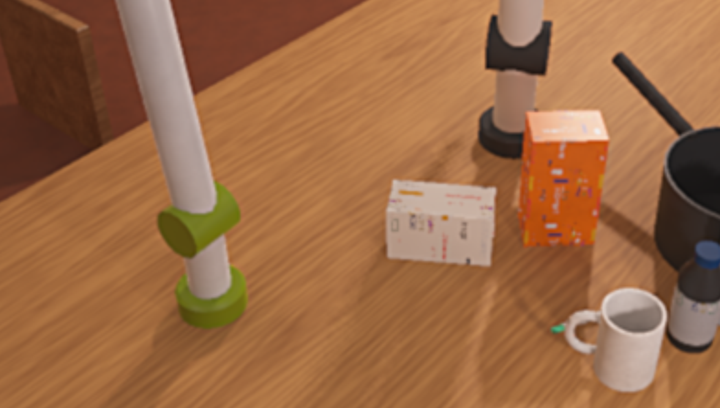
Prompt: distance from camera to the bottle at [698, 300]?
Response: 106 cm.

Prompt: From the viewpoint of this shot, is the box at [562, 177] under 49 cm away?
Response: No.

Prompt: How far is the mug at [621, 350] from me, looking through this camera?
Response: 104 cm.

